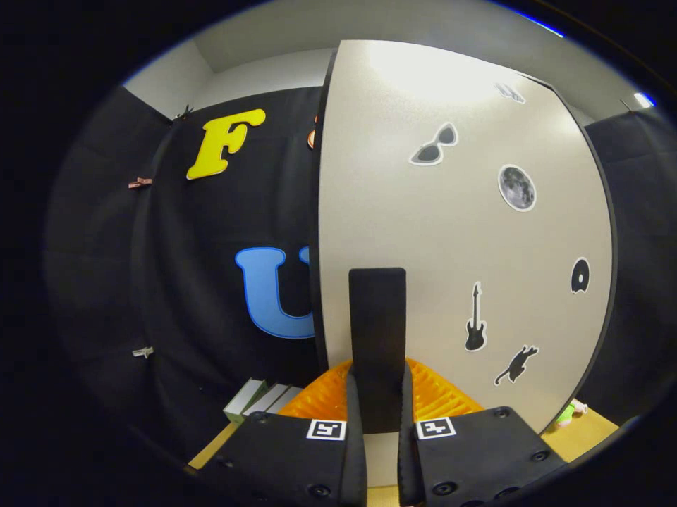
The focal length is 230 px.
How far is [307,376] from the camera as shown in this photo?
648mm

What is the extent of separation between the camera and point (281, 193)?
65.1 cm

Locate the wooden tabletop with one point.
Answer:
(583,433)

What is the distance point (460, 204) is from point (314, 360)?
670 millimetres

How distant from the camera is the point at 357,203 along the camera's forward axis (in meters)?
0.165

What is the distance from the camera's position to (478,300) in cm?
15.4

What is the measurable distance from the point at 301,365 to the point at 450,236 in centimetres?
67.6

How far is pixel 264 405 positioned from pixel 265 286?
0.372m

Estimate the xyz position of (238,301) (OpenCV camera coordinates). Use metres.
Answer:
(-0.311, 0.159, 0.645)

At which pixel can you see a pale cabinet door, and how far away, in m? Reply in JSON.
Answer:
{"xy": [431, 232], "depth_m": 0.160}

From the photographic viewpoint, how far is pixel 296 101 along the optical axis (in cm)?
67.4

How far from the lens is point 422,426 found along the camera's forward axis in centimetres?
5.7

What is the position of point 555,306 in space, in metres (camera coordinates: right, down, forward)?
(0.208, 0.059, 0.145)

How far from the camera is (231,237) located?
0.647 metres

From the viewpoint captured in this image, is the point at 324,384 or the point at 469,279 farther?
the point at 469,279

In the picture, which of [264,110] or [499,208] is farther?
[264,110]

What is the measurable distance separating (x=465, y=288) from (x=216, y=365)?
0.857 m

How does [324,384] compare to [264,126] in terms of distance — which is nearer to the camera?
[324,384]

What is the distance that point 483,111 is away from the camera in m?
0.152
